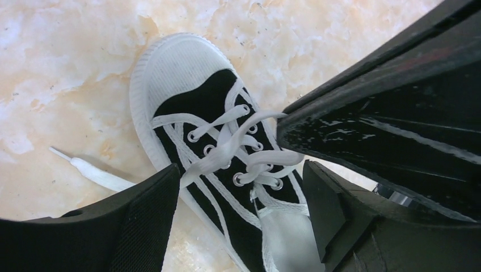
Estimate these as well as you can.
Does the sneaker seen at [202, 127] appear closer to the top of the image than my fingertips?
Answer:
Yes.
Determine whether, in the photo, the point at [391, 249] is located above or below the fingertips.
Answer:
In the photo, the point at [391, 249] is below the fingertips.
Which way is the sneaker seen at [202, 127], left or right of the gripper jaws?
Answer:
Left, I think.
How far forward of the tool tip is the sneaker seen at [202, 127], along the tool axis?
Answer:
Roughly 34 mm ahead of the tips.
